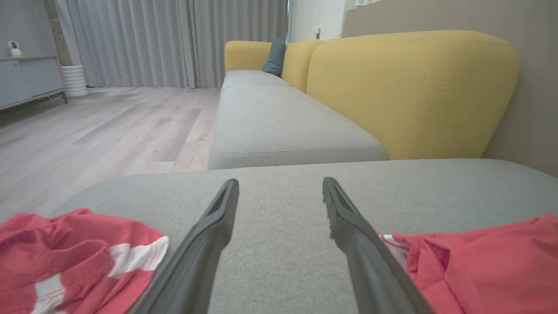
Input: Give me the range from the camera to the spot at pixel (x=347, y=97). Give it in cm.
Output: 100.2 centimeters
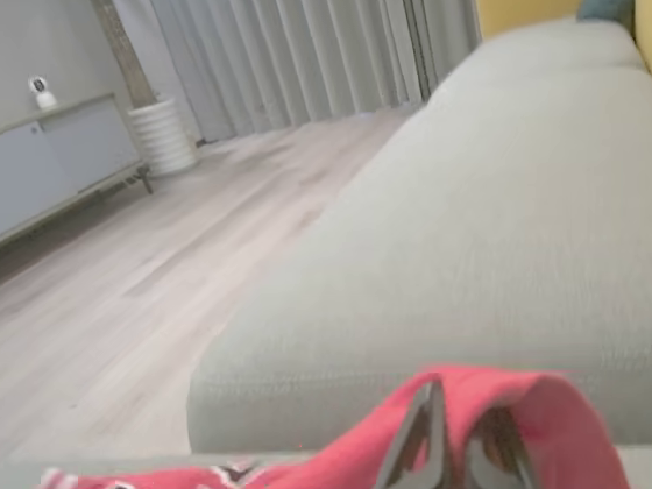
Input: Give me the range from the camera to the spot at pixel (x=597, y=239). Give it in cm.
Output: 51.2 centimeters
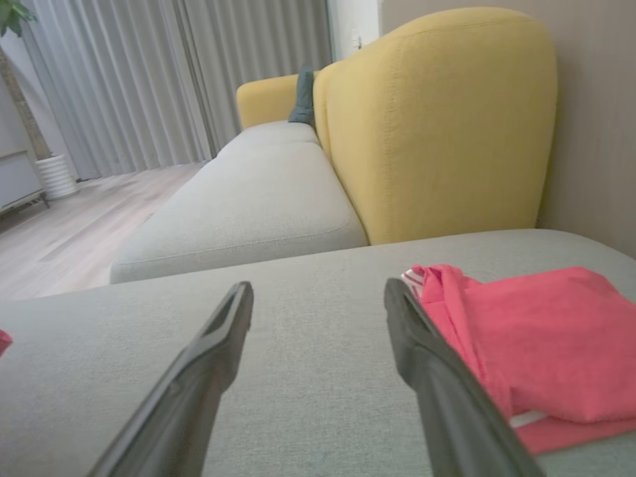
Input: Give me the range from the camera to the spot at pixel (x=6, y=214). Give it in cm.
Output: 274.0 centimeters
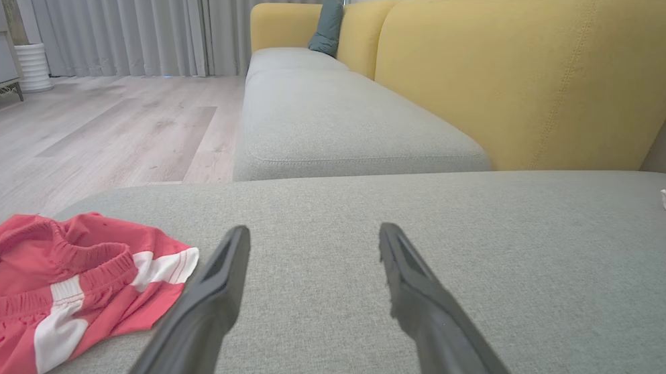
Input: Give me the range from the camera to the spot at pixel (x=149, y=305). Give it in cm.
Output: 24.3 centimeters
